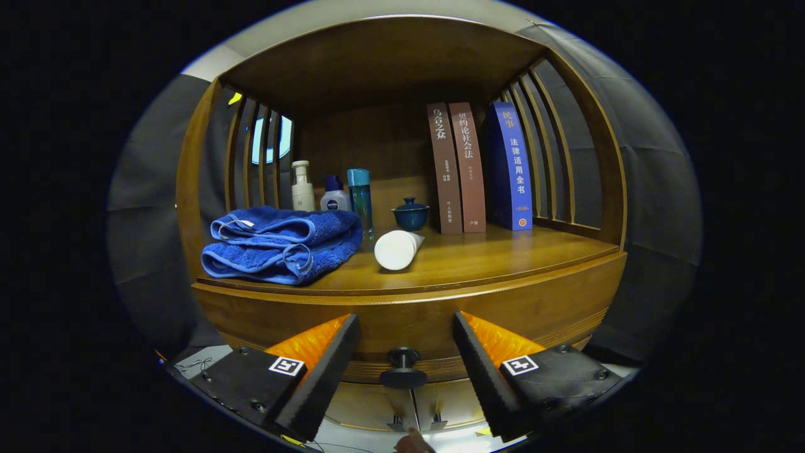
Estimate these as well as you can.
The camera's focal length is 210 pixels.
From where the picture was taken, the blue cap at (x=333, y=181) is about 0.372 meters away.
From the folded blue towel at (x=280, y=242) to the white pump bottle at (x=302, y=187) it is 0.228 meters.
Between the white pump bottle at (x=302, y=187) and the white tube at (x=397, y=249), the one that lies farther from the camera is the white pump bottle.
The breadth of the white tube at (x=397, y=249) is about 0.037 meters.
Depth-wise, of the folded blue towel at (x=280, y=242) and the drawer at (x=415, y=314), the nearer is the drawer.
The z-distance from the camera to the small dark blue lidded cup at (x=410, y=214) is 0.368 meters.
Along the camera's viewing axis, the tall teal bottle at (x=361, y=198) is 0.350 meters out.
